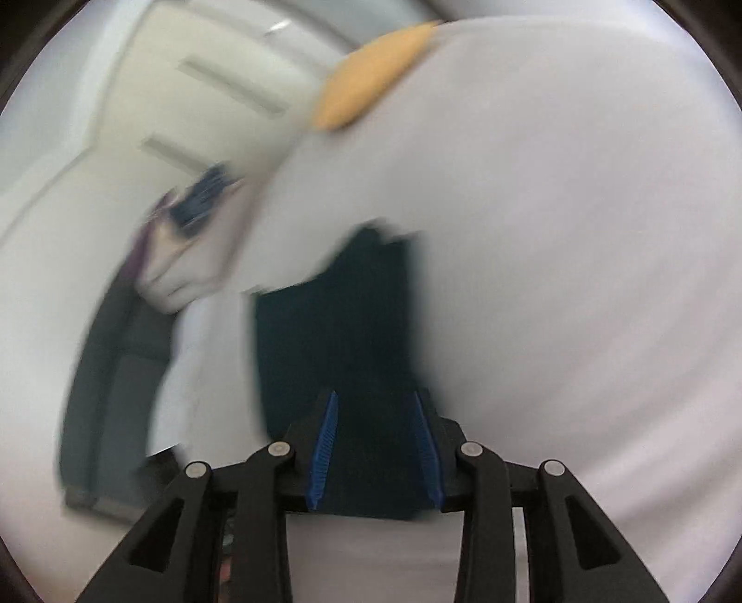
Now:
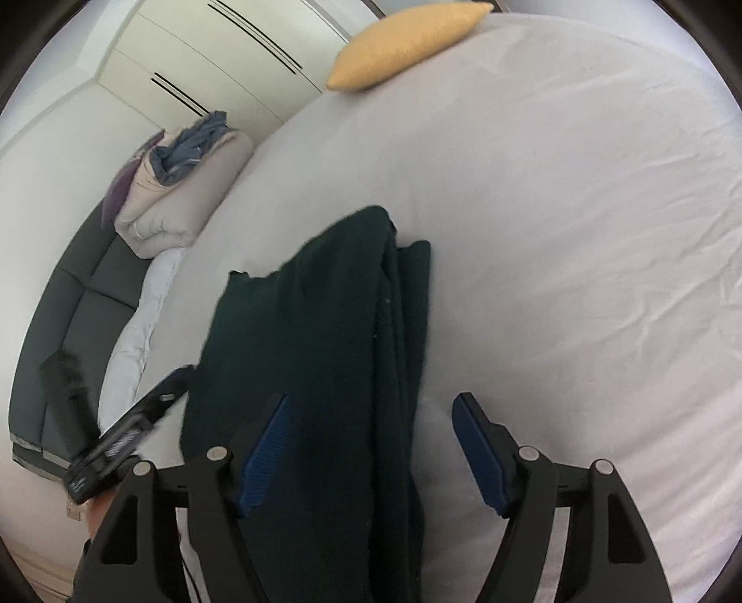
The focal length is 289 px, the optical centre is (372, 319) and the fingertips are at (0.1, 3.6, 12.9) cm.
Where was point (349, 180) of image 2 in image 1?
[348, 210]
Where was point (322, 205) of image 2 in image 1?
[330, 235]
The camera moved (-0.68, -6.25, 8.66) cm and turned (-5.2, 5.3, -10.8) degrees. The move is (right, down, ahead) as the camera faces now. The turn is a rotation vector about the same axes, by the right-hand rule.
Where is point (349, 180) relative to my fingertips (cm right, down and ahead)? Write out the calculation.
Match in image 1: (348, 210)
Lens distortion: small
Without the rotation = (348, 210) rotated by (5.2, -5.3, 10.8) degrees = (344, 173)
Parallax in y = 173 − 180 = -7 px, too small to triangulate
Estimated depth ≈ 26.8 cm
Right of the camera ≈ -2.4 cm
Down from the camera ≈ -14.2 cm
From the fingertips = (right, down, depth) − fingertips = (-2.4, -14.2, 26.8) − (0.1, 3.6, 12.9) = (-2.5, -17.8, 13.9) cm
Between the fingers? no
